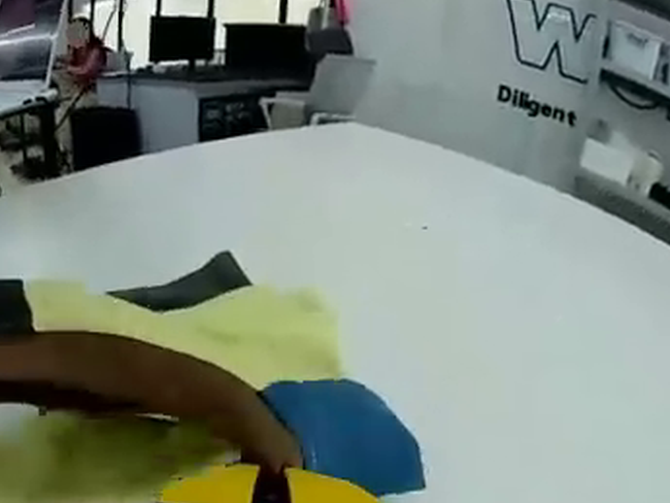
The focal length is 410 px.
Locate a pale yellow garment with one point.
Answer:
[202,329]

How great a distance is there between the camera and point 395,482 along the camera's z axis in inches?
6.30

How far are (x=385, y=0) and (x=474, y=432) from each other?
8.839 ft

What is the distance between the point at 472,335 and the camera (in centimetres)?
33.3

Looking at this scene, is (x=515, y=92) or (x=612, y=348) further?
(x=515, y=92)

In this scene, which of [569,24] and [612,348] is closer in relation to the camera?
[612,348]

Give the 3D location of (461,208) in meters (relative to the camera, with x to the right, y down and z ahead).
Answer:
(0.200, -0.068, 0.623)

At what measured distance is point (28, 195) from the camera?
0.459 metres

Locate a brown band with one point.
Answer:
(125, 369)

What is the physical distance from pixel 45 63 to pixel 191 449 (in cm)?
65.5

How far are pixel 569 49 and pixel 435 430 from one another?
2.651 metres

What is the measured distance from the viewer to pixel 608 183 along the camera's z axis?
1651 mm

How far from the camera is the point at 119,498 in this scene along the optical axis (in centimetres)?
15.0

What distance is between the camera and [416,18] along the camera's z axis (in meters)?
2.261

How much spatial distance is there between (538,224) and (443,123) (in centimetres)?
62.5

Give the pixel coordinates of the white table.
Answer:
(533, 377)

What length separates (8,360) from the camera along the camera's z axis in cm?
11.1

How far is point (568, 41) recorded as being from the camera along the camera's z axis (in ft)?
6.541

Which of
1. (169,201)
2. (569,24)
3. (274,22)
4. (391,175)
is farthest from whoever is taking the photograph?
(274,22)

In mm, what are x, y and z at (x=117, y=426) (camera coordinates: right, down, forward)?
(-114, 94, 182)
